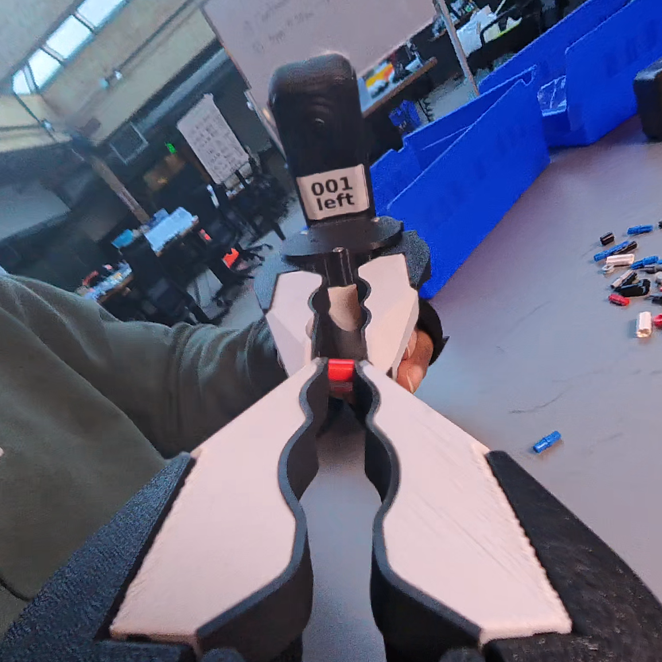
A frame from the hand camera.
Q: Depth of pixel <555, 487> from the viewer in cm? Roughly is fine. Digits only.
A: 21
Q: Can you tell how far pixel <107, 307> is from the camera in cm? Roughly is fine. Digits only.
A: 365
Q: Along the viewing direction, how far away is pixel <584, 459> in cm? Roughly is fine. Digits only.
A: 22
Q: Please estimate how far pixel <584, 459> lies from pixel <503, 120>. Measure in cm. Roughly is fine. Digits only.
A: 42
